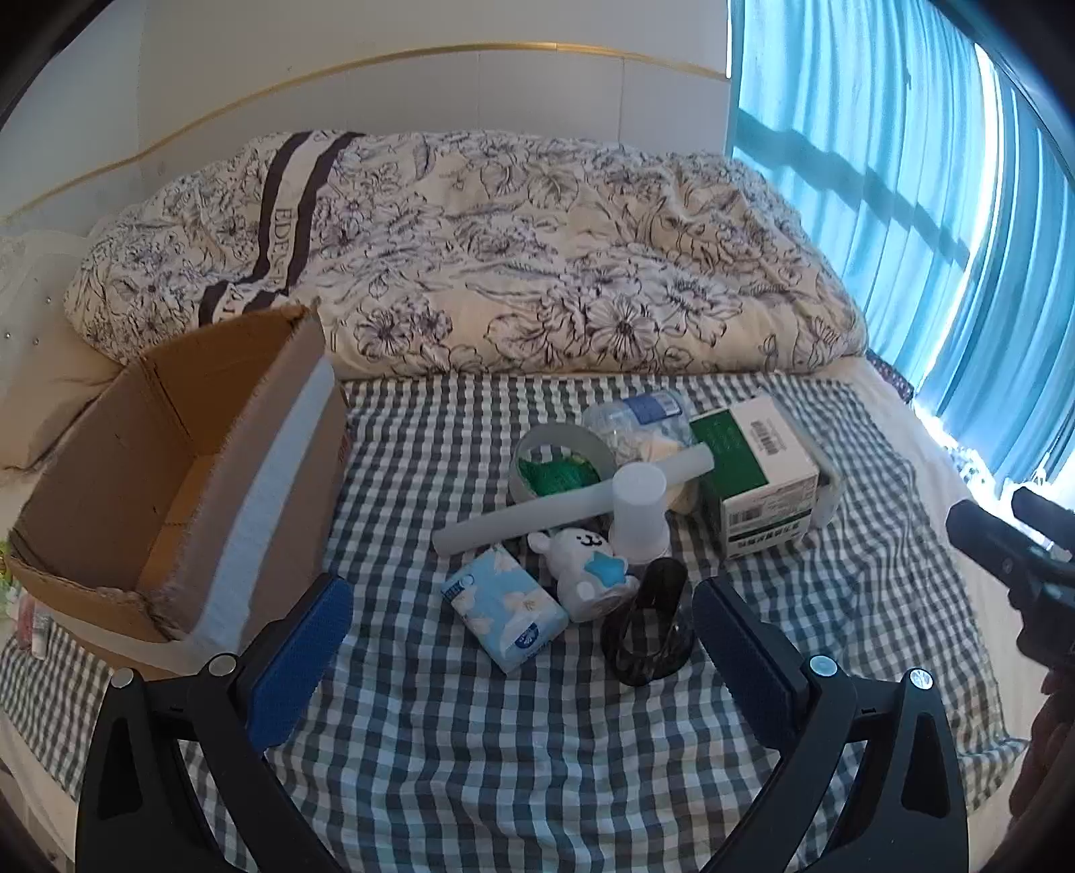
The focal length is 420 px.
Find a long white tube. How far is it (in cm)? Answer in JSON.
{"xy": [554, 510], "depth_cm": 27.7}
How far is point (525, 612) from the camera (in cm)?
23.9
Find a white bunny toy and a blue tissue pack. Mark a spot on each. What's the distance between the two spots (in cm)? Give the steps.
White bunny toy: at (591, 577), depth ≈ 24.0 cm
Blue tissue pack: at (512, 616), depth ≈ 23.7 cm
Difference across the image ≈ 5.3 cm
Depth difference = 24.0 - 23.7 = 0.3 cm
Distance = √(difference across the image² + depth difference²) = √(5.3² + 0.3²) = 5.3 cm
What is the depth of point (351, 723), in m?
0.198
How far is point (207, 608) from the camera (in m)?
0.130
